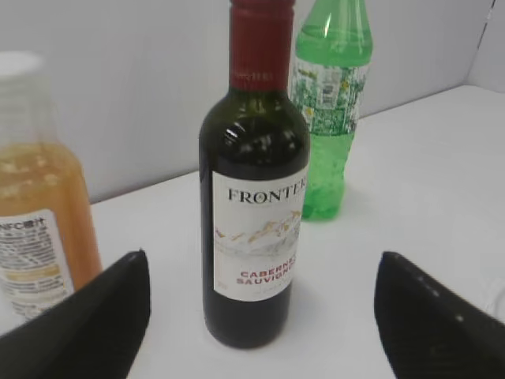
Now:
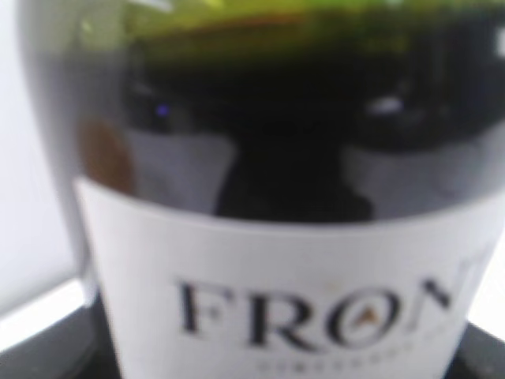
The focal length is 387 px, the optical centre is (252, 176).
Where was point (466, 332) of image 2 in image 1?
on the gripper
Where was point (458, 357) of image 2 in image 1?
on the gripper
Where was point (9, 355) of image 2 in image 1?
on the gripper
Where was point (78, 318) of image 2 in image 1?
on the gripper
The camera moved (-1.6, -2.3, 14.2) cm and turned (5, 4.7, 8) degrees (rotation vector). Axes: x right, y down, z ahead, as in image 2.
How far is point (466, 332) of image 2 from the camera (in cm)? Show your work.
In image 1: it moves with the camera, so can't triangulate
Depth ~ 7.6 cm
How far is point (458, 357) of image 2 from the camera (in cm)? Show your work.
In image 1: it moves with the camera, so can't triangulate
Depth ~ 6.8 cm
